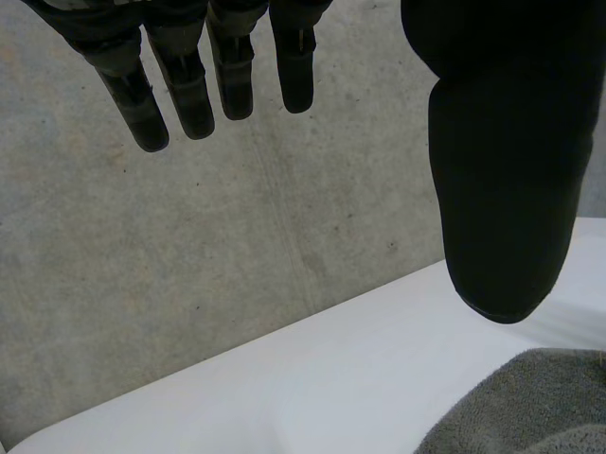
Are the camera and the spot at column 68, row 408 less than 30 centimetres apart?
No.
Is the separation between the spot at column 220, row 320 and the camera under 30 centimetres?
No.
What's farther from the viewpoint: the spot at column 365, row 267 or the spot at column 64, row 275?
As for the spot at column 365, row 267 and the spot at column 64, row 275, the farther away is the spot at column 365, row 267.
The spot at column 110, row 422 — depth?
The camera's distance to the spot at column 110, row 422 comes out to 58.4 centimetres.
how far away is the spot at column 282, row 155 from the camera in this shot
From the lens, the spot at column 282, row 155 is about 72.0 centimetres away.
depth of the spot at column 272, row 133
The z-distance from the camera to the spot at column 272, row 133 is 71.1 centimetres.
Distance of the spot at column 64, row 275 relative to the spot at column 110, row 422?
From the spot at column 110, row 422 to the spot at column 64, row 275 it is 25.0 centimetres.
